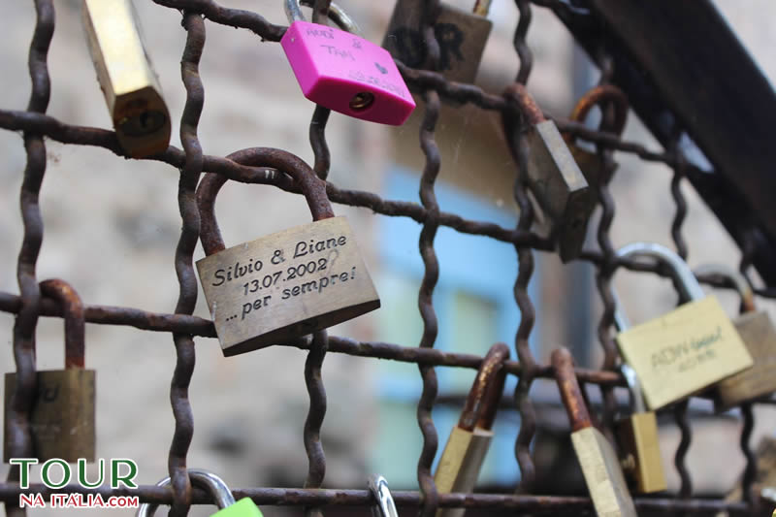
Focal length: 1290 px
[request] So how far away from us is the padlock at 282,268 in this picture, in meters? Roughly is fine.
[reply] 0.36 m.
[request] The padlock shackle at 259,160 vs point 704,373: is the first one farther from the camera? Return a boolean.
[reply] False
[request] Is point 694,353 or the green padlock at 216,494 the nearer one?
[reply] The green padlock at 216,494.
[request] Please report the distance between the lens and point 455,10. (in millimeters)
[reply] 461 mm.
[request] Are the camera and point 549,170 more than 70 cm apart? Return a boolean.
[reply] False
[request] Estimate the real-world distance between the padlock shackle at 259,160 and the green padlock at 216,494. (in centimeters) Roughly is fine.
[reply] 10 cm.
